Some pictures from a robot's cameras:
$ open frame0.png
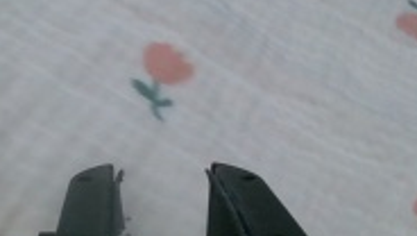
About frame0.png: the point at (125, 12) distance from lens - 176 mm
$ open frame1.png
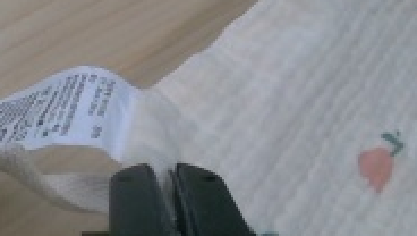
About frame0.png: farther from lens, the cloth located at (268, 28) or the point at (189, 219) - The cloth located at (268, 28)
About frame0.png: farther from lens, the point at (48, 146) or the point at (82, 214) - The point at (48, 146)
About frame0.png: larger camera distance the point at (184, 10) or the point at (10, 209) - The point at (184, 10)
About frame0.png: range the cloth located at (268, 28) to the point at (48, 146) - 97 mm
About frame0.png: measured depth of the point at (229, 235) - 87 mm
